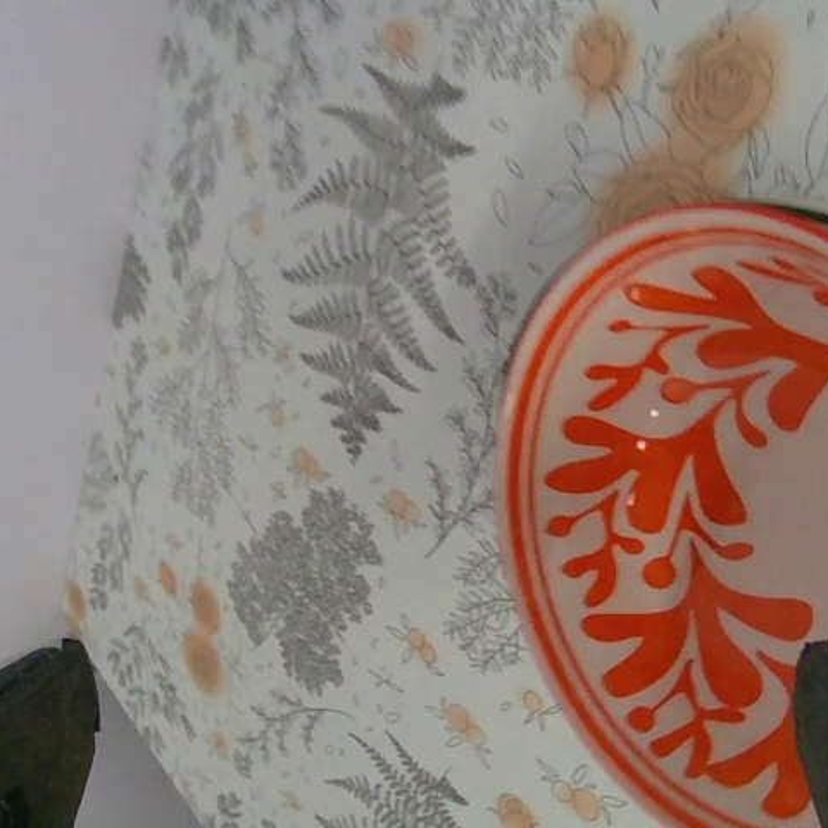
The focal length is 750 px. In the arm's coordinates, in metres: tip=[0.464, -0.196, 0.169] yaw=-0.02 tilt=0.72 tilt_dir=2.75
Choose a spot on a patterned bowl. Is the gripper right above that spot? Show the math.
Patterned bowl: at (782, 482)
Going straight down, the gripper lands at: (729, 484)
Offset right in the image ≈ 0.012 m
Offset up in the image ≈ 0.002 m
Image right, in the arm's axes = (cos(yaw), sin(yaw)) = (cos(-0.02), sin(-0.02)) = (1.000, -0.020)
Image up, in the arm's axes = (-sin(yaw), cos(yaw)) = (0.020, 1.000)
Move = offset right × image right + offset up × image up = 0.012 × (1.000, -0.020) + 0.002 × (0.020, 1.000) = (0.012, 0.002) m
Goal = tip + move = (0.464, -0.196) + (0.012, 0.002) = (0.476, -0.194) m
Distance to move = √(0.012² + 0.002²) = 0.012 m
Lined up (within 0.02 m)? 0.012 < 0.02, so yes
